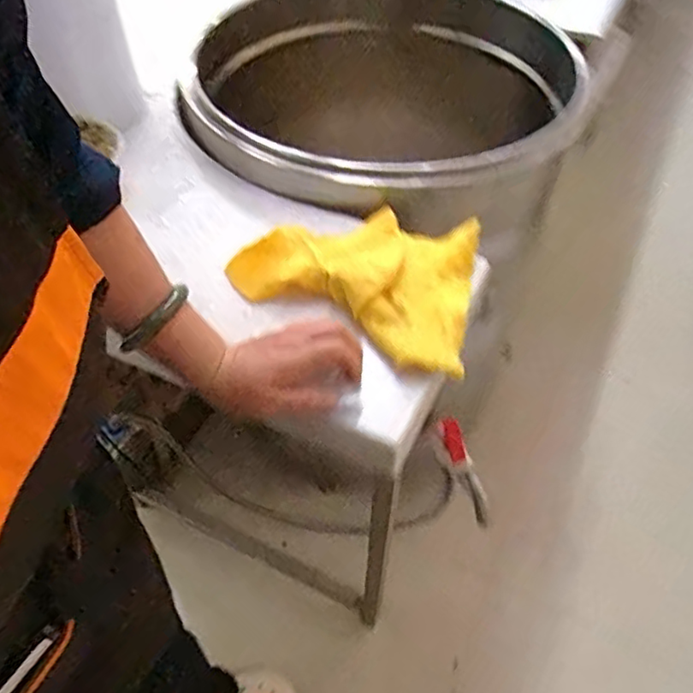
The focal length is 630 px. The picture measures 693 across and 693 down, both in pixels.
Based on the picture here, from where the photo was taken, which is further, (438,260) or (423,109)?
(423,109)

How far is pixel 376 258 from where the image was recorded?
64.7 centimetres

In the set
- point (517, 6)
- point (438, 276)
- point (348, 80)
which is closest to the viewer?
point (438, 276)

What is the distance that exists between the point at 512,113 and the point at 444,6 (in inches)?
10.47

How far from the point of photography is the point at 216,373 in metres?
0.51

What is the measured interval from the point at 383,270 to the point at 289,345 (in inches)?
5.78

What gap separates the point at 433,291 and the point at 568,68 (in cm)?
48.7

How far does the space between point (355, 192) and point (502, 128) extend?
435 millimetres

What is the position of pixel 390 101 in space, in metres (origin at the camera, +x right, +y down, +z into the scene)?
(0.089, -0.494, 1.260)

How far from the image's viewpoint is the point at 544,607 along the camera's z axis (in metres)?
1.47

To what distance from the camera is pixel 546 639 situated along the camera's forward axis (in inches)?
56.46

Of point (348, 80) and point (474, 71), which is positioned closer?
point (474, 71)

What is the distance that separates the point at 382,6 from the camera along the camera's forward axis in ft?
4.00

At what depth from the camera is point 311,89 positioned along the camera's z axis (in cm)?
139.1

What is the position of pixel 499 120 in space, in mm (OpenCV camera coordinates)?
(256, -379, 1048)

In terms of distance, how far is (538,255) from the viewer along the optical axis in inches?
41.49

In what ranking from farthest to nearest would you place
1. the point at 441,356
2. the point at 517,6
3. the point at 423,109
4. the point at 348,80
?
the point at 348,80
the point at 423,109
the point at 517,6
the point at 441,356

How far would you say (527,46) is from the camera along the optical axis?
982 mm

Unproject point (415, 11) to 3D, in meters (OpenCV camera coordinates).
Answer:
(0.129, -0.629, 1.176)

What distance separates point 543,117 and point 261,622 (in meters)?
1.10

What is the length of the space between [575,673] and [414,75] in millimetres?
1320

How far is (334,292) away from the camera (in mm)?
607

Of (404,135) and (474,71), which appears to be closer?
(474,71)
